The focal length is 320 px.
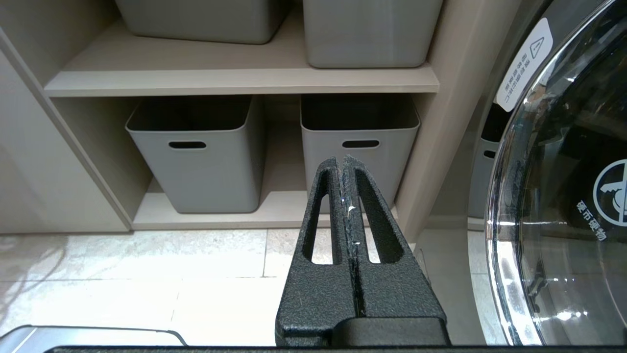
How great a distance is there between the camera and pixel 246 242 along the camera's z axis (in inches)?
34.11

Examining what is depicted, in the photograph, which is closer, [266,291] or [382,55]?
[382,55]

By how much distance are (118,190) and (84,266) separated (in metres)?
0.222

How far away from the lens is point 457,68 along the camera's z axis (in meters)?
0.517

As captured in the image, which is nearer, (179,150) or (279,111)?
(179,150)

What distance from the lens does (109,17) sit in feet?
2.510

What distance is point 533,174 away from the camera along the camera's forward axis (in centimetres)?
36.8

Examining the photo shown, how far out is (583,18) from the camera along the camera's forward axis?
28.3 centimetres

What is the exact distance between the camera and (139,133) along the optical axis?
0.664 metres

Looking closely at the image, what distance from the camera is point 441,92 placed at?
0.584 m

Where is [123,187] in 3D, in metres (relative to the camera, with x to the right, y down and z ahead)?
(-0.490, 0.026, 0.814)

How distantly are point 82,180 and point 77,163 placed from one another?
52 millimetres

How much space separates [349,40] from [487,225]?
1.265ft

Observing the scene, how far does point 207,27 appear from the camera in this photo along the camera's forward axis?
0.678 meters

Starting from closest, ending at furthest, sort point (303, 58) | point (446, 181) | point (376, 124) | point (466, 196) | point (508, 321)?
point (508, 321) → point (466, 196) → point (446, 181) → point (303, 58) → point (376, 124)

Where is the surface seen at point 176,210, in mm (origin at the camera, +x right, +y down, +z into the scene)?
(-387, 95, 893)

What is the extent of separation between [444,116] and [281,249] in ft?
1.716

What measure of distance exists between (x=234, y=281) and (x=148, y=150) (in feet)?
1.219

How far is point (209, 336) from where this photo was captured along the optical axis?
699 mm

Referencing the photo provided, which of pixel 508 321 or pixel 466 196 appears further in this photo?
pixel 466 196

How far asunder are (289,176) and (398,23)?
0.555 metres

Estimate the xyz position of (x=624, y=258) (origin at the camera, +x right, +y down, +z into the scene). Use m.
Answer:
(0.251, 0.066, 0.251)

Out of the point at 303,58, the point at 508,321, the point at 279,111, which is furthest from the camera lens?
the point at 279,111
